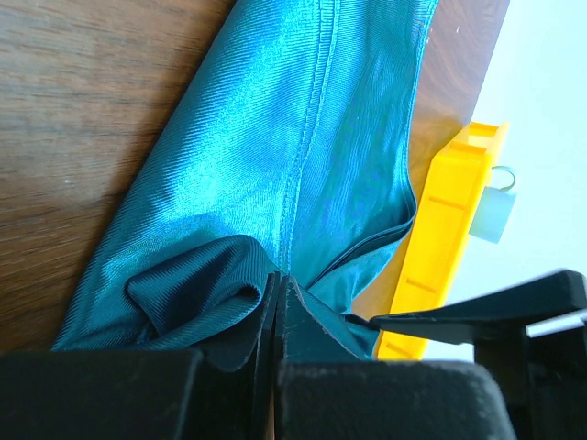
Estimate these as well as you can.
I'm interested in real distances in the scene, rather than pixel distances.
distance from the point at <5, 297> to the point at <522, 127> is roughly 760 mm
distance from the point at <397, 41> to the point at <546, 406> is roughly 206 mm
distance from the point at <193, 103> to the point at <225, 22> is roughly 24 mm
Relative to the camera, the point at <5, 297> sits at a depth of 70 mm.
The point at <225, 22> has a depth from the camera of 94 mm.
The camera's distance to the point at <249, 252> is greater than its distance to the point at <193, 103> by 33 mm.
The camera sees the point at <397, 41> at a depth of 186 mm.
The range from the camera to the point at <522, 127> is 642 mm.
